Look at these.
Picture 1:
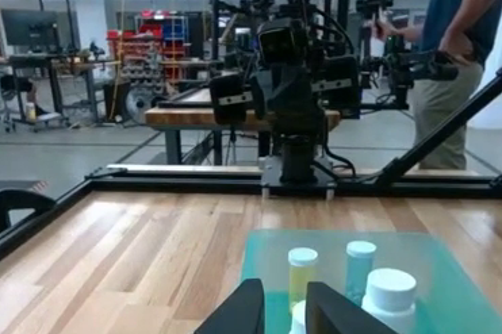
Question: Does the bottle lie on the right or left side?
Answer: right

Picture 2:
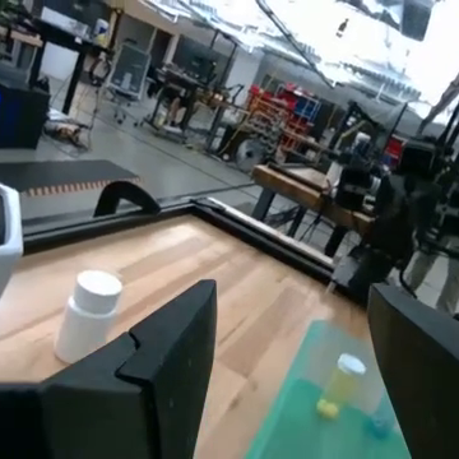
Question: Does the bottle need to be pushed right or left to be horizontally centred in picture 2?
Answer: left

